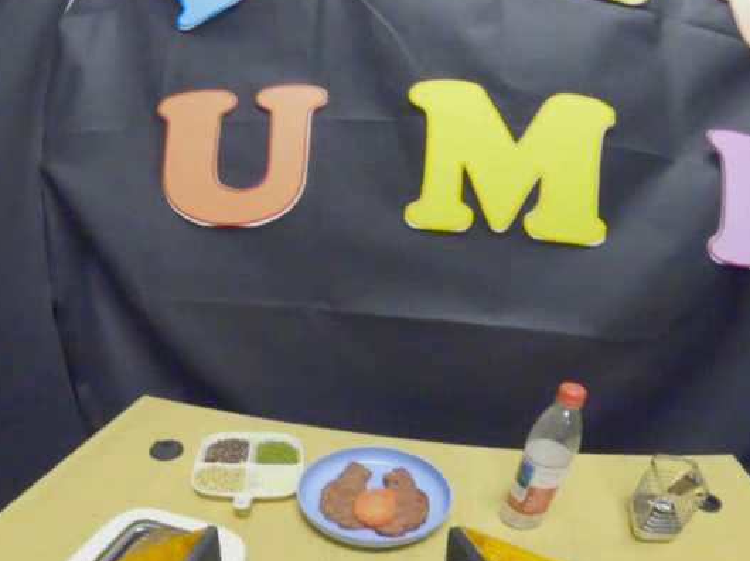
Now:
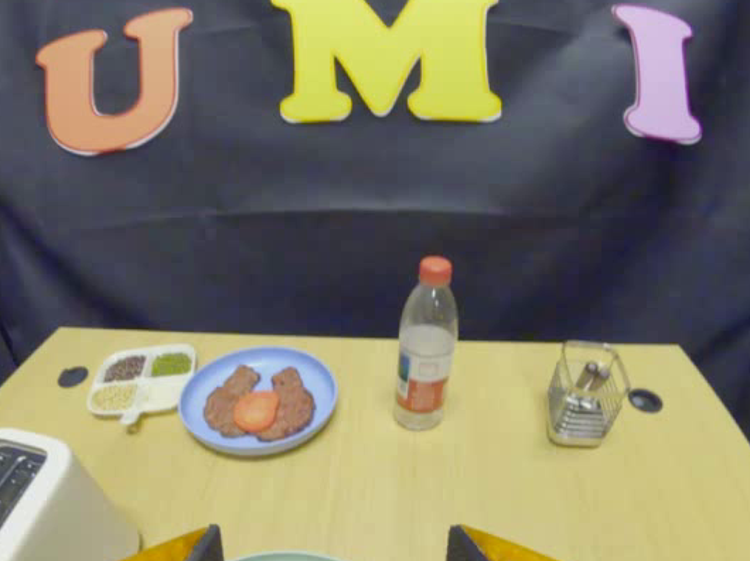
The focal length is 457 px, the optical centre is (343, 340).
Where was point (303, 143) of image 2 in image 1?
[422, 249]
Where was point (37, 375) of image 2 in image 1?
[124, 441]
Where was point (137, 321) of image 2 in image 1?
[231, 404]
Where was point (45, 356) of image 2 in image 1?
[131, 423]
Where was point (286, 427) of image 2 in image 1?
[405, 523]
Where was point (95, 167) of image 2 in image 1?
[208, 239]
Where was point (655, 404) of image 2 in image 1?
[715, 504]
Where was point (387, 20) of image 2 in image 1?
[514, 134]
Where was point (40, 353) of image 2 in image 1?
[124, 419]
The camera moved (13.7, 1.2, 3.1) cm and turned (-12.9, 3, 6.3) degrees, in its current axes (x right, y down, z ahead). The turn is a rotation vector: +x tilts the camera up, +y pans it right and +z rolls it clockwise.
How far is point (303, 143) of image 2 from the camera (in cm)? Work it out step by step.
In image 1: (422, 249)
Lens distortion: too large to triangulate
Depth ≈ 66.9 cm
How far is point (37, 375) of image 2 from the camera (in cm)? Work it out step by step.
In image 1: (124, 441)
Lens distortion: too large to triangulate
Depth ≈ 64.2 cm
